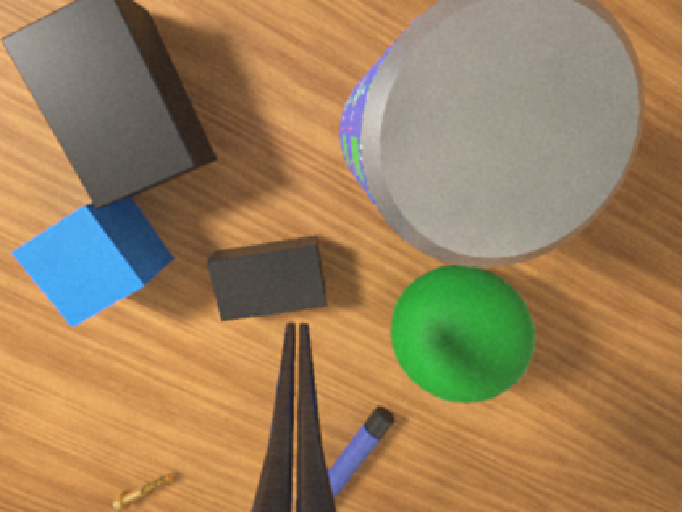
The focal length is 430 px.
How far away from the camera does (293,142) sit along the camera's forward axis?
216 mm

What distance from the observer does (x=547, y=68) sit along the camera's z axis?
0.319 ft

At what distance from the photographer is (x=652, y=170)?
0.757ft

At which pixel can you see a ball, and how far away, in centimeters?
(463,333), 18.2 centimeters

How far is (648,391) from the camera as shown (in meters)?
0.270

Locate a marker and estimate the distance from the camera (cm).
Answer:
[354,454], 25.8 cm

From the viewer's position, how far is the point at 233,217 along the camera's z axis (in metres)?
0.225

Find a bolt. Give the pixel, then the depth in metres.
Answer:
(138, 493), 0.264 metres

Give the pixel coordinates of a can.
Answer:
(498,121)

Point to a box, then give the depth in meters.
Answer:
(110, 96), 0.166 meters

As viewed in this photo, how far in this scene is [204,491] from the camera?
27.7cm

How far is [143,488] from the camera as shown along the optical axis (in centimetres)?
26.5

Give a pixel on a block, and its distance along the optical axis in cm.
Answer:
(267,278), 21.3 cm
